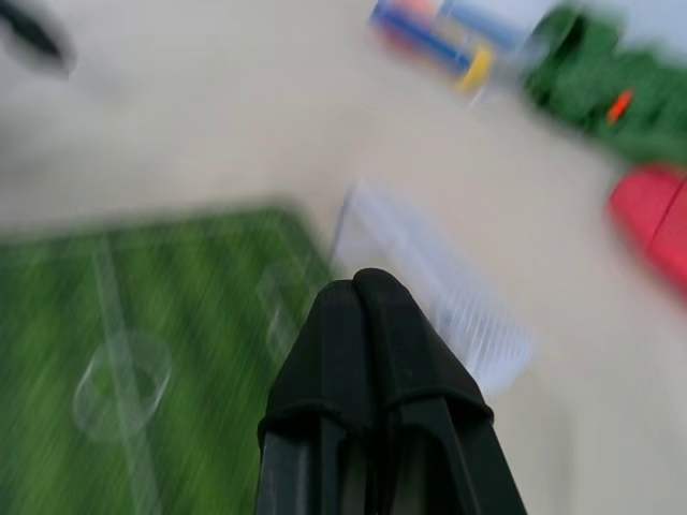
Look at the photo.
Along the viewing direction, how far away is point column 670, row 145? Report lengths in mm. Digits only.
448
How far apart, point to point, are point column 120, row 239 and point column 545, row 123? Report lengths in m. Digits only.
0.491
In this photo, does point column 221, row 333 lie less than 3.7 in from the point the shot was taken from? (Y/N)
N
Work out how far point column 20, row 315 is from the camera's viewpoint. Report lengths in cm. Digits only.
19.8
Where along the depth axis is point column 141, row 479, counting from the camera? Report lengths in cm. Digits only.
16.2
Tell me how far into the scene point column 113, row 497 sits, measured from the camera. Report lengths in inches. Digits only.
6.2
